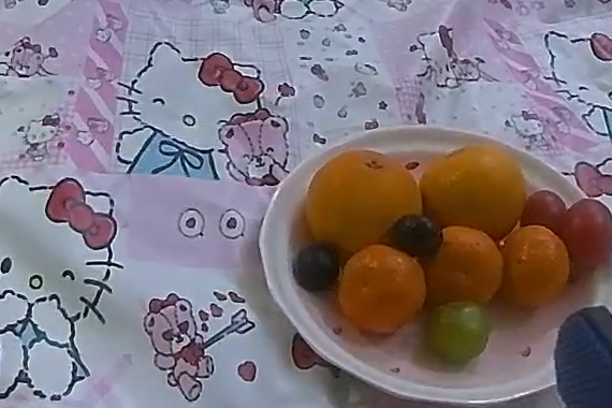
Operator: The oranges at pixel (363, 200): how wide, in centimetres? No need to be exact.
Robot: The width across the oranges at pixel (363, 200) works out to 6 cm.
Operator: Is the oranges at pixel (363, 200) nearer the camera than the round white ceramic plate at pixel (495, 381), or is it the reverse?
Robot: Of the oranges at pixel (363, 200) and the round white ceramic plate at pixel (495, 381), nearest the camera position is the round white ceramic plate.
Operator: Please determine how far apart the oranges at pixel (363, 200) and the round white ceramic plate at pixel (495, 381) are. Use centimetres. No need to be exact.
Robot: The oranges at pixel (363, 200) and the round white ceramic plate at pixel (495, 381) sit about 11 cm from each other.
